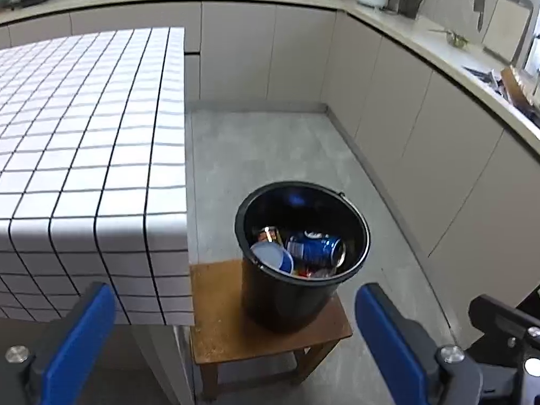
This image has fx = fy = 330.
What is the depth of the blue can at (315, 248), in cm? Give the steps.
Physical size ~ 6.3 cm
Opposite edges: (311, 265), (319, 233)
Size in pixels = sqrt((319 - 311)**2 + (265 - 233)**2) = 33 px
Depth = focal length * physical size / size in pixels = 330 * 6.3 / 33 = 63.0 cm
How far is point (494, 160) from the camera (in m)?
0.83
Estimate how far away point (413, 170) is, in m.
1.32
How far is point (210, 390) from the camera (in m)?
0.81
